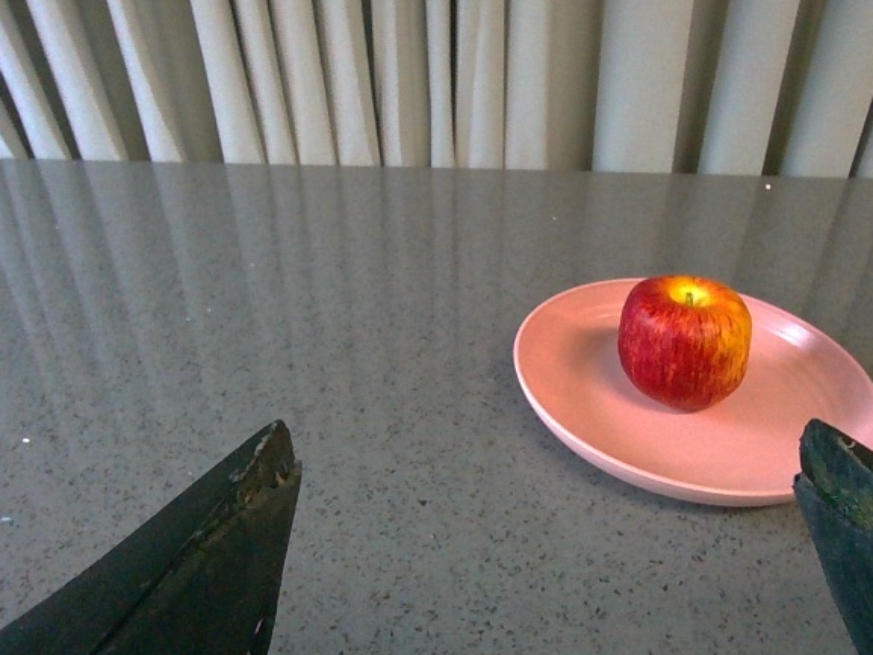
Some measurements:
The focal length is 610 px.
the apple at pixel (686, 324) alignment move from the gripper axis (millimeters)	right 94 and down 92
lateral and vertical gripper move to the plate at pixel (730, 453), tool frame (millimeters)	right 119 and down 153
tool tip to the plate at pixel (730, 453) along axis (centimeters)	15.2
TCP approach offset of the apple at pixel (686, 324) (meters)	0.180
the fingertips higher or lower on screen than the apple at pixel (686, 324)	lower
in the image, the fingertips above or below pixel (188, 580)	above
